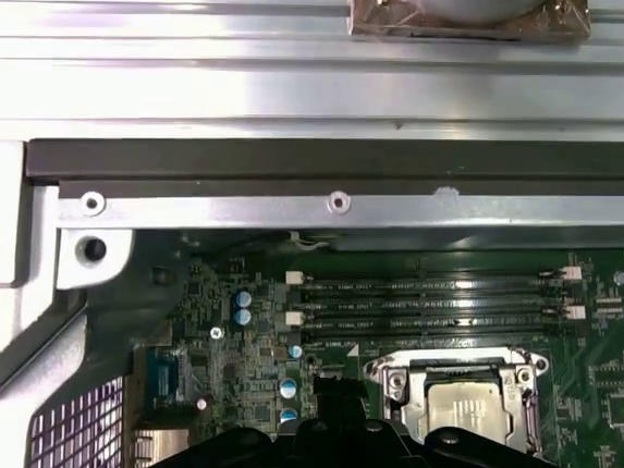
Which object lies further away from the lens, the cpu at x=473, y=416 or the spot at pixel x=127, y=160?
The cpu at x=473, y=416.

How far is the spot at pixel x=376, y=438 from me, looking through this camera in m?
0.11 m.

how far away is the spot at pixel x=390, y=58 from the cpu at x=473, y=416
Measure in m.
0.22 m.

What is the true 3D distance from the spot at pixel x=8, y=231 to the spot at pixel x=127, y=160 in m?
0.03 m.

